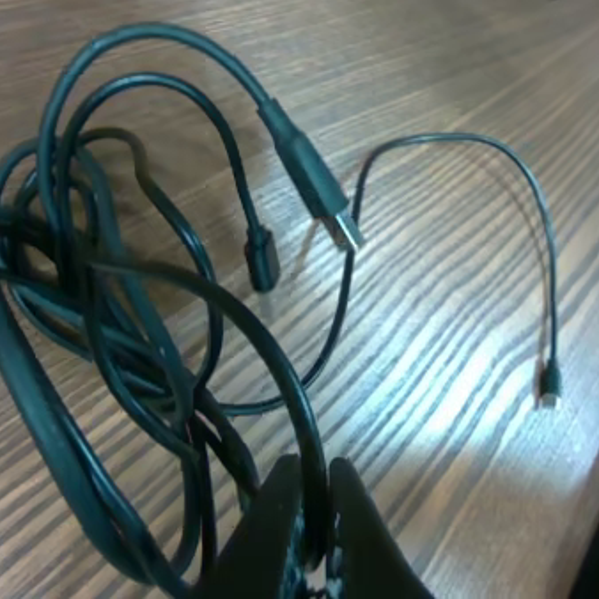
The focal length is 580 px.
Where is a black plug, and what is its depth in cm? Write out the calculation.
Pixel: (261, 256)
Edges: (257, 231), (268, 290)
Span in the image = sqrt((268 - 257)^2 + (290 - 231)^2) = 60 px
Actual span: about 2.3 cm
Depth = focal length * actual span / span in the image = 580 * 2.3 / 60 = 22.2 cm
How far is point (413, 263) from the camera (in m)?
0.28
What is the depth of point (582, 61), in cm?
44.8
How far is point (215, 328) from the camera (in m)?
0.20
